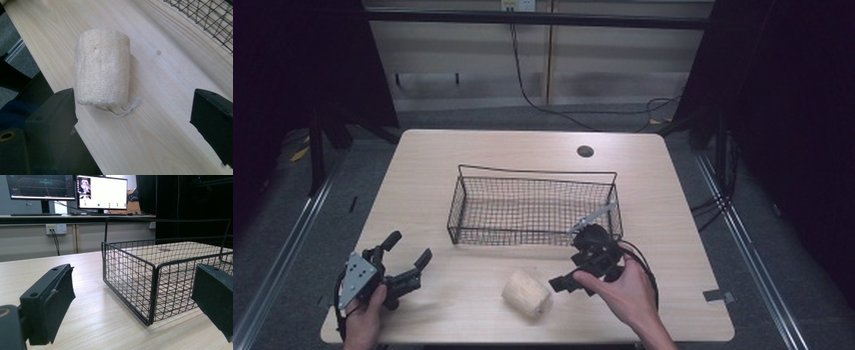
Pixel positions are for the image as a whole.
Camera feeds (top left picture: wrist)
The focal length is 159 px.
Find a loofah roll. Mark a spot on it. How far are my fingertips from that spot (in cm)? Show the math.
Where the fingertips would meet: at (131, 96), depth ~ 11.2 cm
Loofah roll: at (103, 73), depth ~ 15.8 cm
Forward = object depth - fingertip depth = 15.8 - 11.2 = 4.6 cm
Right of the fingertips ~ -2.5 cm
Down from the fingertips ~ -2.1 cm
Straight-line distance = sqrt(forward**2 + right**2 + down**2) = sqrt(4.6**2 + (-2.5)**2 + (-2.1)**2) = 5.6 cm
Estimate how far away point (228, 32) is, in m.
0.181
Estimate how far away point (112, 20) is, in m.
0.234
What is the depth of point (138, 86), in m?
0.203
